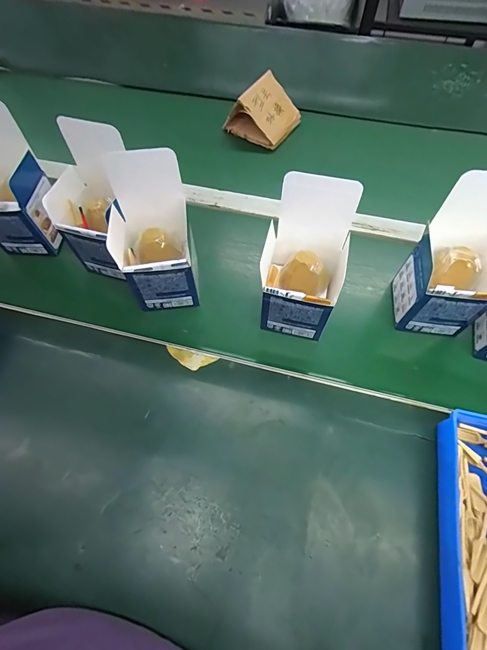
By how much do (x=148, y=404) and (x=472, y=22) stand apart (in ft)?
7.155

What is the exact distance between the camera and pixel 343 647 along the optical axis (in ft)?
0.998

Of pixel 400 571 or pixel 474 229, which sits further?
pixel 474 229

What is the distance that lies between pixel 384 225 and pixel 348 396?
0.304m

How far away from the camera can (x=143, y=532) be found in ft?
1.144

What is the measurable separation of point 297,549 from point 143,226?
0.401 meters

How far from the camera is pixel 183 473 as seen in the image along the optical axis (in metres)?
0.379

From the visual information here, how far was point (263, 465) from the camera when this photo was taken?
0.378m

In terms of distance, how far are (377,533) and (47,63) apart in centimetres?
124.0

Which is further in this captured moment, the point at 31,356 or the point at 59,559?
the point at 31,356

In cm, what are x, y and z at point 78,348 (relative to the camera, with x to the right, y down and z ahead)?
(-21.6, 3.0, 43.8)

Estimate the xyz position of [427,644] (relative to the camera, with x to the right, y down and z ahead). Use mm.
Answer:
(166, 288, 300)

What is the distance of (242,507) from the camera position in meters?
0.359

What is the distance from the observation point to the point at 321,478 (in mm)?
368

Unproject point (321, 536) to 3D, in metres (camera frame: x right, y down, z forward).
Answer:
(0.080, 0.217, 0.343)

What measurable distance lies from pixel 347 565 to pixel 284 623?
0.078 meters

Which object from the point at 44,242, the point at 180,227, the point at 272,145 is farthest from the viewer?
the point at 272,145

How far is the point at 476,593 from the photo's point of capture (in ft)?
0.979

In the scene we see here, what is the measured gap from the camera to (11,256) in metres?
0.519

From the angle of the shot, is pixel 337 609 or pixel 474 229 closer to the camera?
pixel 337 609

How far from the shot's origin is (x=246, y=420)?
402 mm

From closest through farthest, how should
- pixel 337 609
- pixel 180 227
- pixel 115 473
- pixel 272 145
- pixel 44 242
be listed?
1. pixel 337 609
2. pixel 115 473
3. pixel 180 227
4. pixel 44 242
5. pixel 272 145

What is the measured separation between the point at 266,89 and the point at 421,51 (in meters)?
0.414
